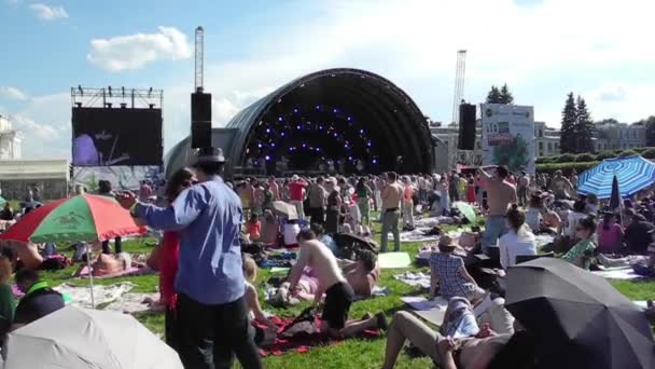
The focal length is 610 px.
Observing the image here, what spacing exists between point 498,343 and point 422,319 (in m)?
2.71

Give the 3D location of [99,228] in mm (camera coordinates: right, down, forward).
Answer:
(-1729, 331, 4660)

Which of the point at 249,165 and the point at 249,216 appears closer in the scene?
the point at 249,216

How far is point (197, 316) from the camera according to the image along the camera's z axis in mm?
3777

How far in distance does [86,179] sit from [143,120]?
156 inches

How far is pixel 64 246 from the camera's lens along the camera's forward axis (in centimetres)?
1409

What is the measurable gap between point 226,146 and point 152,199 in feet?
67.2

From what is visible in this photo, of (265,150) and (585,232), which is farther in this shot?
(265,150)

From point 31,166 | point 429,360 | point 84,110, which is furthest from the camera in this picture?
point 31,166

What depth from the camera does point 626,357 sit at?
276 centimetres

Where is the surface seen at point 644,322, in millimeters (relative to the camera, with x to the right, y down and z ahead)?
(1537, 665, 2975)

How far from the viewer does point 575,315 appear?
9.37 feet

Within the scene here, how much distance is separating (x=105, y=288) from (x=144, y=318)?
206 centimetres

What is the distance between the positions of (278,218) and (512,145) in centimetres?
1861

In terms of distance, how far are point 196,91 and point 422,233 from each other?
537 inches

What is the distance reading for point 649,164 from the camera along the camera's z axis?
1198 cm

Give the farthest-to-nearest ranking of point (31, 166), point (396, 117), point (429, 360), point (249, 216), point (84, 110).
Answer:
point (31, 166) → point (396, 117) → point (84, 110) → point (249, 216) → point (429, 360)

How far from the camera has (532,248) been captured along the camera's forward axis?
261 inches

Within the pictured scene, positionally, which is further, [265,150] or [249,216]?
[265,150]

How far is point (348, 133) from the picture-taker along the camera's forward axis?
41.0 meters

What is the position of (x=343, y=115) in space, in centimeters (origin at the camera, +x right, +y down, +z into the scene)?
(98, -428, 3841)

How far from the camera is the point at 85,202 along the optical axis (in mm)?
4828

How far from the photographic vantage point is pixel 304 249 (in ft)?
20.9
